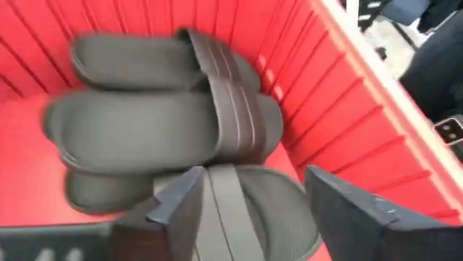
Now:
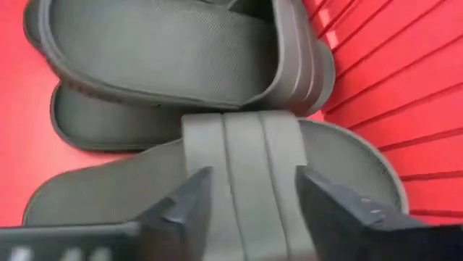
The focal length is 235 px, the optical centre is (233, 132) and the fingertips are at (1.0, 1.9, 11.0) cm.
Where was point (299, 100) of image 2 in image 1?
[248, 150]
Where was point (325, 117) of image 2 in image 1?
[288, 153]
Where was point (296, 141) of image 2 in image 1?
[236, 189]
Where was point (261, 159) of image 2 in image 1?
[211, 207]
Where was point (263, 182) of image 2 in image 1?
[214, 224]
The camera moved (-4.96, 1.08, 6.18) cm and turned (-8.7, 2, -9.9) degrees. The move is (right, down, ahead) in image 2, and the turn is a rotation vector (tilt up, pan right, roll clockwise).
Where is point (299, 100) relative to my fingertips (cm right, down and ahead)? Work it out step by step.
Match in image 1: (248, 150)
Lens distortion: small
With the camera's turn undone = (248, 150) rotated by (8.7, -2, 9.9) degrees = (240, 116)
Shift in x = 240 - 299 = -59 px
Pixels from centre = 240 - 233 = 7 px
Depth = (focal length * move right - pixels from centre * move ahead) / shift = (235 * (-4.96) - 7 * 6.18) / (-59) = (-1165.6 - 43.26) / (-59) = -1208.86 / (-59) = 20.5 cm
Right of the camera = (x - centre x) * depth / focal length = (299 - 233) * 20.5 / 235 = 5.8 cm
Down from the camera = (y - centre y) * depth / focal length = (100 - 132) * 20.5 / 235 = -2.8 cm
Offset = (right, down, depth) - fingertips = (5.8, -2.8, 20.5) - (1.0, 1.9, 11.0) = (4.8, -4.7, 9.5) cm
Between the fingers? no
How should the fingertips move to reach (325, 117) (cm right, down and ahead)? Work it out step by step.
Match in image 1: (288, 153)
Lens distortion: small
With the camera's turn undone = (288, 153) rotated by (8.7, -2, 9.9) degrees = (278, 126)
Shift in x = 278 - 325 = -47 px
Pixels from centre = 278 - 233 = 45 px
Depth = (focal length * move right - pixels from centre * move ahead) / shift = (235 * (-4.96) - 45 * 6.18) / (-47) = (-1165.6 - 278.1) / (-47) = -1443.7 / (-47) = 30.7 cm
Right of the camera = (x - centre x) * depth / focal length = (325 - 233) * 30.7 / 235 = 12.0 cm
Down from the camera = (y - centre y) * depth / focal length = (117 - 132) * 30.7 / 235 = -2.0 cm
Offset = (right, down, depth) - fingertips = (12.0, -2.0, 30.7) - (1.0, 1.9, 11.0) = (11.0, -3.9, 19.7) cm
Between the fingers? no
